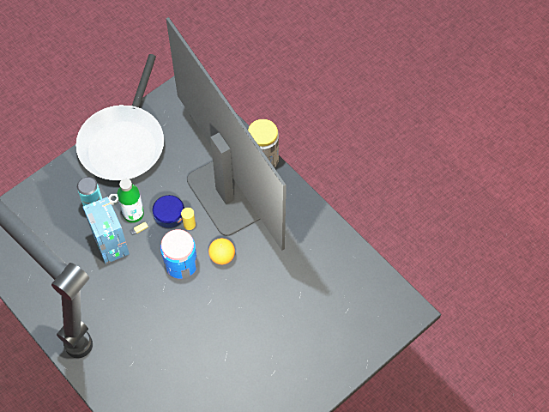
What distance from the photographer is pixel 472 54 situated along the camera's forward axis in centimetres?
403.6

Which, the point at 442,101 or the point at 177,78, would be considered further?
the point at 442,101

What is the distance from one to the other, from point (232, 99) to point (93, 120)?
1181 millimetres

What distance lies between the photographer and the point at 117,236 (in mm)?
2552

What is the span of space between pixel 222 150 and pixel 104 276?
1.552ft

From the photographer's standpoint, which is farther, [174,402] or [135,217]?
[135,217]

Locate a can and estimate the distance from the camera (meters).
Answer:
[168,211], 2.681 meters

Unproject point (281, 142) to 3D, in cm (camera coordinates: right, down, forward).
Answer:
(2.8, -24.0, 384.3)

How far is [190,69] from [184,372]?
747mm

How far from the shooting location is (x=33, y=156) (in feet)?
12.508

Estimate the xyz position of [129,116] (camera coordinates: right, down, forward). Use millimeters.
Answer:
(-406, -252, 2839)

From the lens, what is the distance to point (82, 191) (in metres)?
2.596

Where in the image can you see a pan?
(122, 137)

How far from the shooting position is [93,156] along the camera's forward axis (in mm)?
2795

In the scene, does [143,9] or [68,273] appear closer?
[68,273]

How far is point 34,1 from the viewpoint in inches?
163.65

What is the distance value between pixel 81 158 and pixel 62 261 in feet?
2.359

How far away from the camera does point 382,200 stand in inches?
146.78

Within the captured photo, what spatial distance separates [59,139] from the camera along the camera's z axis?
384.8 cm
